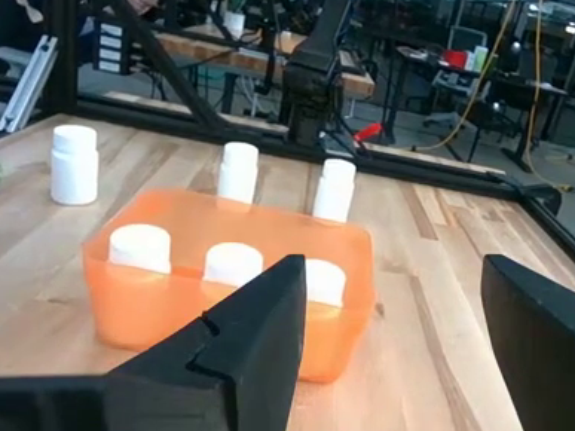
In this wrist photo, which way must the orange basket located at 146,303 be shifted sideways to sit at the horizontal centre?
Right
The bottle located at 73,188 remains still. In the picture, must the orange basket located at 146,303 travel down or up to get to it?
Up
would the bottle travel farther from the camera or closer to it on its way to the orange basket located at 146,303?
Closer
